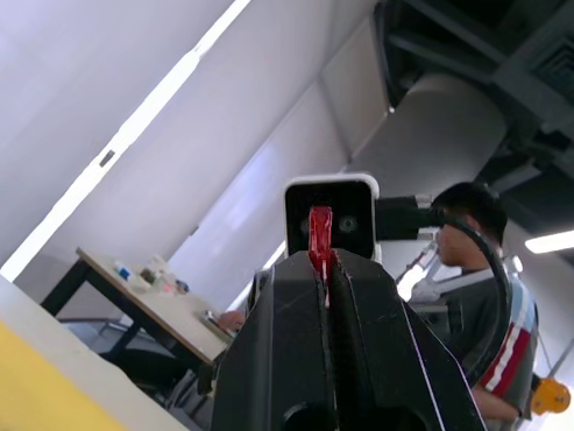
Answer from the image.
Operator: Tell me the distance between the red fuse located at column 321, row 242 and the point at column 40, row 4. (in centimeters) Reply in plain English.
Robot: That's roughly 112.9 cm.
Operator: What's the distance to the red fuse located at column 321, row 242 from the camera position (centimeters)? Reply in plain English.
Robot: The red fuse located at column 321, row 242 sits about 10.1 cm away.
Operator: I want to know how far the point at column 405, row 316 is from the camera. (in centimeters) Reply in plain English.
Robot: Looks like 7.2 cm.
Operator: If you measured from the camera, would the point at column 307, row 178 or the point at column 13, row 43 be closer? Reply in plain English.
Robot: The closer one is the point at column 307, row 178.
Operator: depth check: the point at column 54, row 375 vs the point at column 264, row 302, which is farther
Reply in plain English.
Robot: It would be the point at column 54, row 375.
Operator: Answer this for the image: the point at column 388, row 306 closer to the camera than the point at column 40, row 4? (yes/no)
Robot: Yes.
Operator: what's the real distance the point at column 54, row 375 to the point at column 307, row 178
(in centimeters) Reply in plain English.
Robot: roughly 47.8 cm
